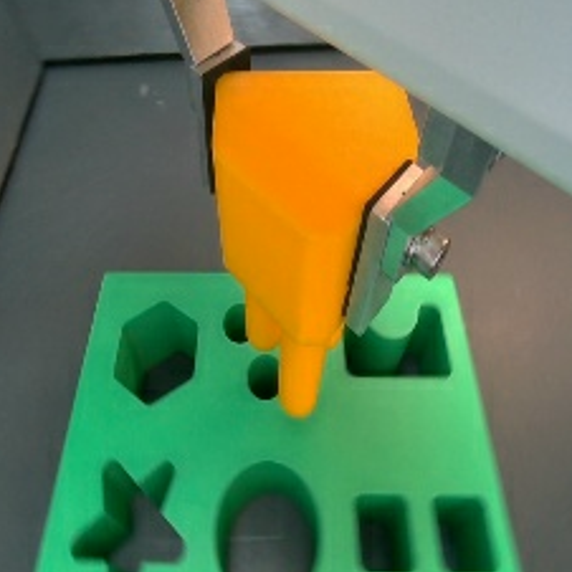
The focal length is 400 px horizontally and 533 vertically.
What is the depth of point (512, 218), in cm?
33.7
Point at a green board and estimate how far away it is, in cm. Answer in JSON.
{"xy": [393, 477], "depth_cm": 20.3}
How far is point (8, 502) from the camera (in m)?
0.250
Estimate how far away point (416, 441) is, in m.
0.210
